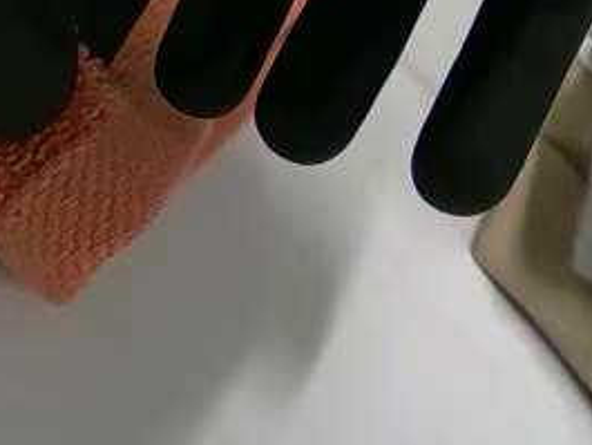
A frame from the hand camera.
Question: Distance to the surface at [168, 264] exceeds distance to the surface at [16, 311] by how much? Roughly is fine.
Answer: Roughly 3cm farther from the camera.

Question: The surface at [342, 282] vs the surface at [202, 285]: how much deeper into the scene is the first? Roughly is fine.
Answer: The surface at [342, 282] is 3cm farther back.

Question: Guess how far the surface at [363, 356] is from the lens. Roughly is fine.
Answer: Depth: 18cm.

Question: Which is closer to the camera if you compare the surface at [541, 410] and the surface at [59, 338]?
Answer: I'd say the surface at [59, 338].

